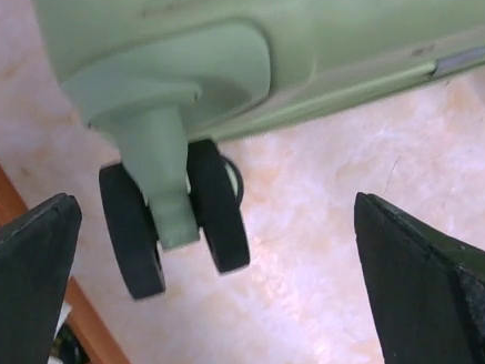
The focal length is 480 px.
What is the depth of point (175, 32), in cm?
14.8
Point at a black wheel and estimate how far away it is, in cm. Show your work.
Pixel: (130, 225)
Endpoints: (115, 164), (148, 296)
Apparent span = √((148 − 115)² + (296 − 164)²) = 136 px
True span ≈ 5.4 cm
Depth = focal length × true span ÷ apparent span = 480 × 5.4 ÷ 136 = 19.1 cm
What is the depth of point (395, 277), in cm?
11.6
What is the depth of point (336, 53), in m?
0.169
